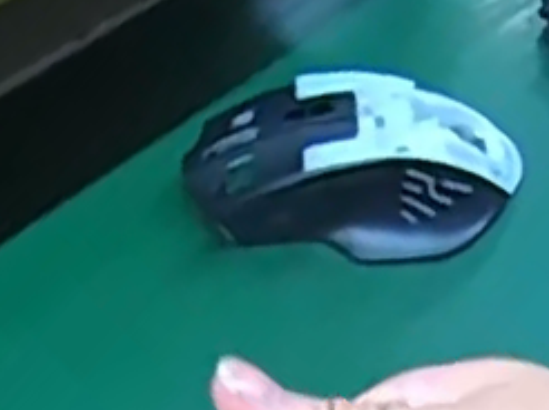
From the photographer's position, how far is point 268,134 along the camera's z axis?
0.45 metres

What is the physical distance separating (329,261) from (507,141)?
0.272 ft

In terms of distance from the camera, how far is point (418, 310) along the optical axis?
44.2 centimetres

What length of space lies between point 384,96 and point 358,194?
0.04 m

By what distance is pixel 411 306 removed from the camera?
443mm

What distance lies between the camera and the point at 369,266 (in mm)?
444

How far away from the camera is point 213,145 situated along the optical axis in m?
0.47

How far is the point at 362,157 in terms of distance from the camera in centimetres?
42.7

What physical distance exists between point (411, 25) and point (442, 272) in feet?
0.49

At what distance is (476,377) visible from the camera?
28.5cm

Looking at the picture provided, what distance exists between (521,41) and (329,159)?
133 millimetres

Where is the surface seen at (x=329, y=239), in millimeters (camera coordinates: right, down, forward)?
(19, 12, 443)

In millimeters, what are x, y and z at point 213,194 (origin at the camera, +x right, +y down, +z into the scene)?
(-21, -3, 450)

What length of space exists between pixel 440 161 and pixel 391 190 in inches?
0.77

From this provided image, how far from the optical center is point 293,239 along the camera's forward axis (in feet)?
1.46

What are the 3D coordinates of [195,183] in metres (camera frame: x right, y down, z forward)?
(-0.028, -0.007, 0.456)

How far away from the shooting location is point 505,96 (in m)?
0.50

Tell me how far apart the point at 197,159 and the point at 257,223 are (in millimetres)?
36
